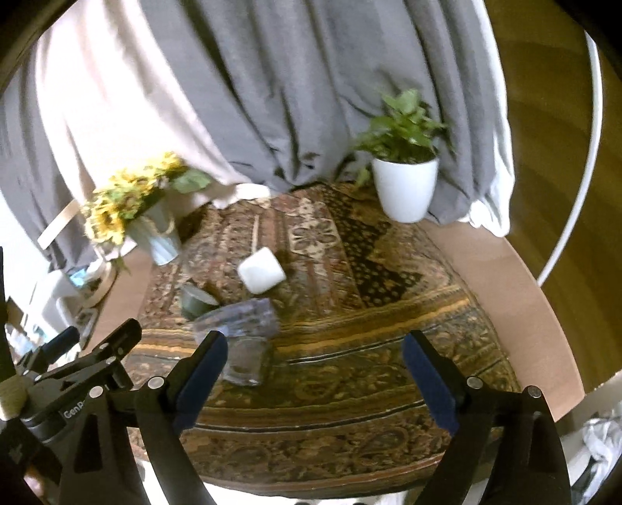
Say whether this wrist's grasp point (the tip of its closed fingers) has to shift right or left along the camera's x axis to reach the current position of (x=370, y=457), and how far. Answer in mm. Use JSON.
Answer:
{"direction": "right", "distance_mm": 66}

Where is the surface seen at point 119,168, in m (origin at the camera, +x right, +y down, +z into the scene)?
(-0.535, -0.271, 0.451)

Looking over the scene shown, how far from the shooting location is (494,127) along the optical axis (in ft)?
1.010

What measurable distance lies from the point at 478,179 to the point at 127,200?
722 mm

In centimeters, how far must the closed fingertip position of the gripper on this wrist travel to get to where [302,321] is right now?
24.5

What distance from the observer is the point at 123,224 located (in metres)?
0.372

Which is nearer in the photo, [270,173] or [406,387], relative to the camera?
[406,387]

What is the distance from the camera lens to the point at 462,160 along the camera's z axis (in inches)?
13.95

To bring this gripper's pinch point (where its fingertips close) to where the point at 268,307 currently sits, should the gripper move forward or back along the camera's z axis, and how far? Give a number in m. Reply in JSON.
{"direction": "forward", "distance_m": 0.200}

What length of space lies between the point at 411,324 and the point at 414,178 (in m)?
0.265

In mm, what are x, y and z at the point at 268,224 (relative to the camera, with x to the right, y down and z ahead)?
(-114, -103, 579)

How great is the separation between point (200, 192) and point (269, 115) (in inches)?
11.20

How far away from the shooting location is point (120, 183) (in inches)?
14.74

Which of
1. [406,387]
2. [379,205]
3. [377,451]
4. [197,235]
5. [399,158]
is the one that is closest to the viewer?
[377,451]

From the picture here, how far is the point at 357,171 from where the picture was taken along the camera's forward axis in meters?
0.564

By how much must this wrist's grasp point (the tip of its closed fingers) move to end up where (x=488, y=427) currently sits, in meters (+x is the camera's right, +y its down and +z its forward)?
(0.052, 0.013, -0.083)

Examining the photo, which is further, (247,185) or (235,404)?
(247,185)

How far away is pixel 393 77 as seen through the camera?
33.8 cm

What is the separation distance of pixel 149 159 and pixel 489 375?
0.761m

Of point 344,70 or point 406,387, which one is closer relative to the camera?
point 406,387

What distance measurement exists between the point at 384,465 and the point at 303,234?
459 mm

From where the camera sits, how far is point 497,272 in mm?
358

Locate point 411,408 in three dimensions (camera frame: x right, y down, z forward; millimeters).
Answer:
(123, 178, 245)

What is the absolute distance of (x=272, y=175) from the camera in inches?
21.94

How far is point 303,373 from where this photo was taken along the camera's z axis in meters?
0.309

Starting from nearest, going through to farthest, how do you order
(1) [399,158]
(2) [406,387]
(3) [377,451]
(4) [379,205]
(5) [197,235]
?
(3) [377,451] → (2) [406,387] → (1) [399,158] → (4) [379,205] → (5) [197,235]

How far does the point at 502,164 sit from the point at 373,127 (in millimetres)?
294
